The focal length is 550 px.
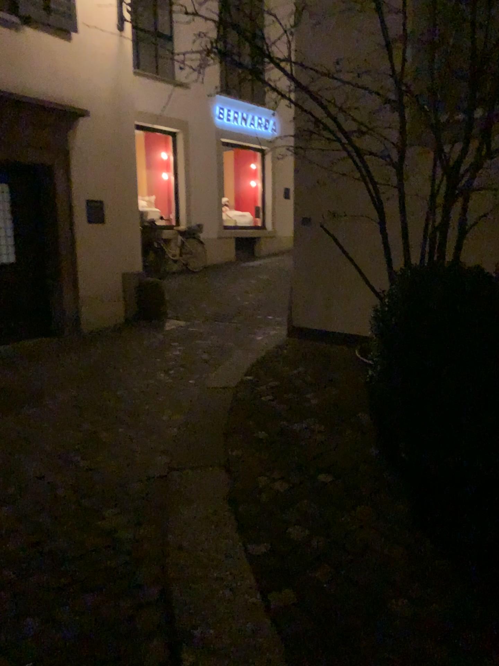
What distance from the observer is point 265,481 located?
2564 millimetres

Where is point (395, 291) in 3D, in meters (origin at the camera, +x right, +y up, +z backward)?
(0.54, 0.13, -2.00)

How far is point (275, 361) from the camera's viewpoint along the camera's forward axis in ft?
15.2

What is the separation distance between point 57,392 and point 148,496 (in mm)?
2027

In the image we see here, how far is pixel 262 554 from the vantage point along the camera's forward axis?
202 cm

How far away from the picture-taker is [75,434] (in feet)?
11.3

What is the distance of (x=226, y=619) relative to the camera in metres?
1.70

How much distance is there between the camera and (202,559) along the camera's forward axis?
2.02 meters

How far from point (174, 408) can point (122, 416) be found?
354 millimetres

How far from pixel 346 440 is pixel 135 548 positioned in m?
1.29

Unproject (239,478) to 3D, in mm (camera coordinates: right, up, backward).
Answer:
(-44, -729, -2613)

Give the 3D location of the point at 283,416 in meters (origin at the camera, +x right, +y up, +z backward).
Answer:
(0.21, -0.56, -3.37)

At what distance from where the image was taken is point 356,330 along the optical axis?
4957 mm

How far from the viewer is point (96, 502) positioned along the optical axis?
8.59 ft

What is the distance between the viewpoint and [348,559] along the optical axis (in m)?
1.97
